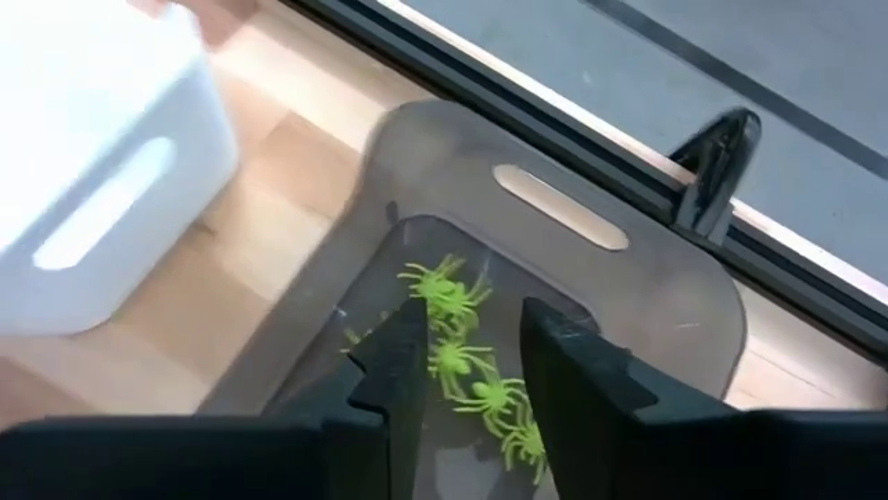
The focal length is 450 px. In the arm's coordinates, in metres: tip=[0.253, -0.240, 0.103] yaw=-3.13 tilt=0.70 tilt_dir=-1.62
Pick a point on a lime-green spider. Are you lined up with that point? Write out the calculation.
Lime-green spider: pixel (497, 390)
Going straight down, the gripper lands at: (454, 361)
Offset right in the image ≈ 0.020 m
Offset up in the image ≈ -0.012 m
Image right, in the arm's axes = (cos(yaw), sin(yaw)) = (cos(-3.13), sin(-3.13)) = (-1.000, -0.012)
Image up, in the arm's axes = (-sin(yaw), cos(yaw)) = (0.012, -1.000)
Move = offset right × image right + offset up × image up = 0.020 × (-1.000, -0.012) + (-0.012) × (0.012, -1.000) = (-0.020, 0.012) m
Goal = tip + move = (0.253, -0.240) + (-0.020, 0.012) = (0.233, -0.228) m
Length of the move = √((-0.020)² + 0.012²) = 0.023 m
Lined up (within 0.02 m)? 0.023 ≥ 0.02, so no
